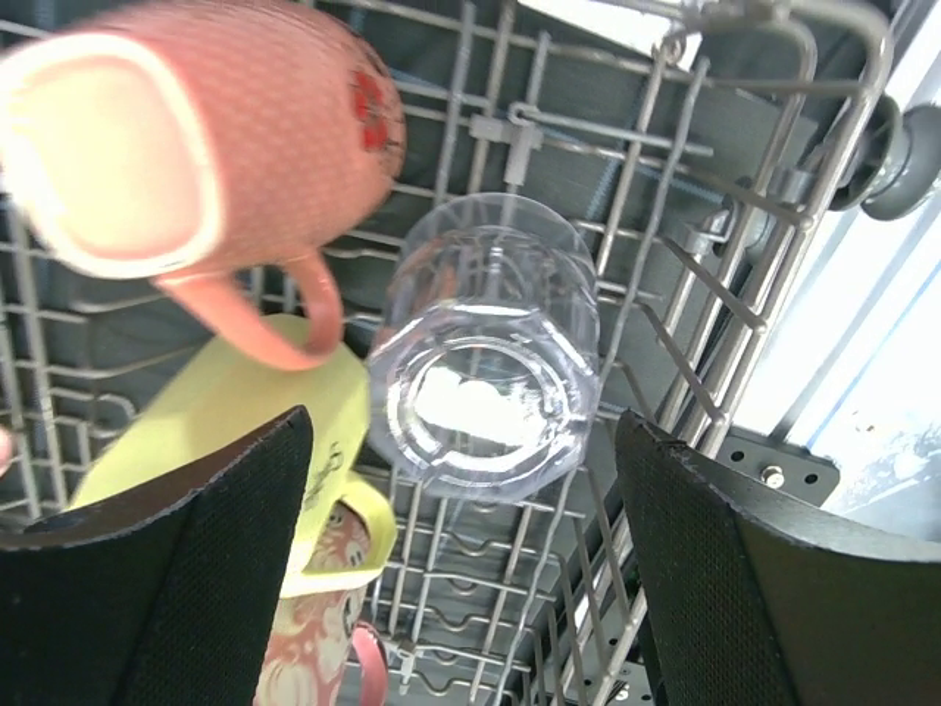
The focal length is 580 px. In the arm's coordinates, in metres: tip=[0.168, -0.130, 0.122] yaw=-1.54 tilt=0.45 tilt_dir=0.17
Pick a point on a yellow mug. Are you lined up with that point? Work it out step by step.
Yellow mug: pixel (224, 396)
Going straight down, the gripper lands at: (465, 402)
Offset right in the picture ≈ -0.080 m
Offset up in the picture ≈ -0.014 m
Picture right, in the arm's axes = (cos(yaw), sin(yaw)) = (cos(-1.54), sin(-1.54)) = (0.031, -1.000)
Picture up, in the arm's axes = (-sin(yaw), cos(yaw)) = (1.000, 0.031)
Move = offset right × picture right + offset up × picture up = -0.080 × (0.031, -1.000) + (-0.014) × (1.000, 0.031) = (-0.016, 0.080) m
New position = tip + move = (0.168, -0.130) + (-0.016, 0.080) = (0.152, -0.050) m
Distance to move = √((-0.016)² + 0.080²) = 0.082 m
Lined up (within 0.02 m)? 0.082 ≥ 0.02, so no
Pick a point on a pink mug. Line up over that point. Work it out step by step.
Pink mug: pixel (191, 143)
Going straight down, the gripper lands at: (465, 402)
Offset right in the picture ≈ -0.055 m
Offset up in the picture ≈ 0.068 m
Picture right, in the arm's axes = (cos(yaw), sin(yaw)) = (cos(-1.54), sin(-1.54)) = (0.031, -1.000)
Picture up, in the arm's axes = (-sin(yaw), cos(yaw)) = (1.000, 0.031)
Move = offset right × picture right + offset up × picture up = -0.055 × (0.031, -1.000) + 0.068 × (1.000, 0.031) = (0.066, 0.057) m
New position = tip + move = (0.168, -0.130) + (0.066, 0.057) = (0.234, -0.073) m
Distance to move = √(0.066² + 0.057²) = 0.087 m
Already lined up (within 0.02 m)? 0.087 ≥ 0.02, so no
